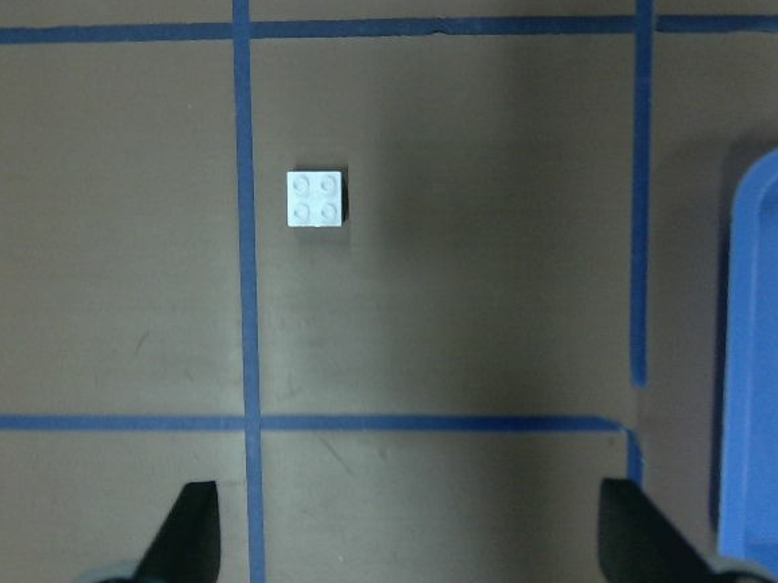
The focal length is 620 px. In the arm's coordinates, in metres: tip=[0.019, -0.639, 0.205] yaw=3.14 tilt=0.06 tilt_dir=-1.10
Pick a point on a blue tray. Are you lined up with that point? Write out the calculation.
Blue tray: at (755, 461)
Where the gripper would land: (397, 333)
Gap right in the image: about 0.221 m
Gap up in the image: about -0.084 m
Image right, in the arm's axes = (cos(yaw), sin(yaw)) = (cos(3.14), sin(3.14)) = (-1.000, 0.002)
Image up, in the arm's axes = (-sin(yaw), cos(yaw)) = (-0.002, -1.000)
Move = gap right * image right + gap up * image up = 0.221 * (-1.000, 0.002) + (-0.084) * (-0.002, -1.000) = (-0.221, 0.084) m
Goal = tip + move = (0.019, -0.639) + (-0.221, 0.084) = (-0.202, -0.555) m
Length of the move = sqrt((-0.221)^2 + 0.084^2) = 0.236 m
Lined up (within 0.02 m)? 0.236 >= 0.02, so no
